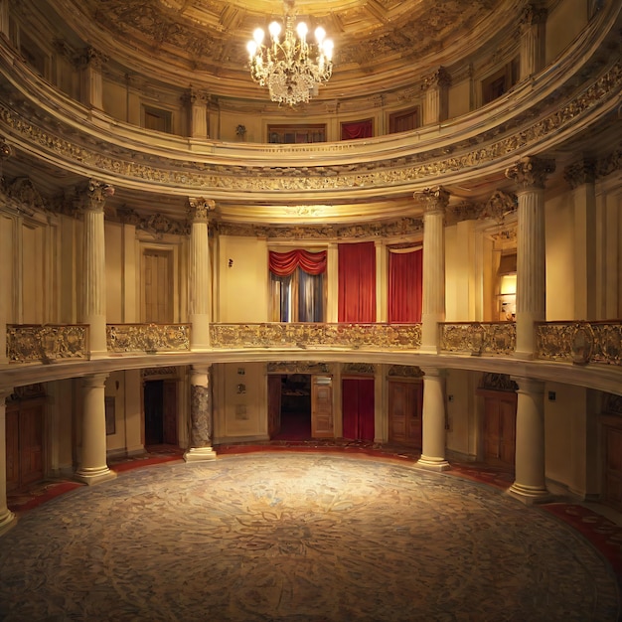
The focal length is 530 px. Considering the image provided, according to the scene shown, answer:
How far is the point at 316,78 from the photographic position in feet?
30.9

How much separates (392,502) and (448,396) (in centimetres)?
470

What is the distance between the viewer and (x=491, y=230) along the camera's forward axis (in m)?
13.6

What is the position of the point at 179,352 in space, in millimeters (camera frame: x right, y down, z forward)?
(-3331, 1043, 13438)

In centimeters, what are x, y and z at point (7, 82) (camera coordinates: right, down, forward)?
(-511, -384, 895)

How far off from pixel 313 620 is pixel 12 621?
12.2 feet

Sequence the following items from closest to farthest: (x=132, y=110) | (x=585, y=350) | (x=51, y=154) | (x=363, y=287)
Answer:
(x=585, y=350)
(x=51, y=154)
(x=132, y=110)
(x=363, y=287)

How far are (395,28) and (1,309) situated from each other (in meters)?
10.6

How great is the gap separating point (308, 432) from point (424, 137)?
10.2 metres

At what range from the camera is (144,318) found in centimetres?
1517

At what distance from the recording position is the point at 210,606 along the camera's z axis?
6.95m

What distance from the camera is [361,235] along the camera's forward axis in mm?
16500

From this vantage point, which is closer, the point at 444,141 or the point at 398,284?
the point at 444,141

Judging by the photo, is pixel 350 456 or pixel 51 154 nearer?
pixel 51 154

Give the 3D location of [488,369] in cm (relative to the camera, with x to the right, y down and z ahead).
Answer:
(384, 126, 1150)

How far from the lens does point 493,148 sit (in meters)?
11.6

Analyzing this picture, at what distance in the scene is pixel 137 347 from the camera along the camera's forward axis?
1286 centimetres

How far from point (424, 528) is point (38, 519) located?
713 cm

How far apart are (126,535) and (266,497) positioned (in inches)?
118

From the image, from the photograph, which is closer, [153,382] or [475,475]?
[475,475]

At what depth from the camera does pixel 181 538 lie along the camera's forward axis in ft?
29.7

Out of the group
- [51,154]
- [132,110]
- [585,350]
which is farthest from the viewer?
[132,110]

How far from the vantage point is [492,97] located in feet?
42.0
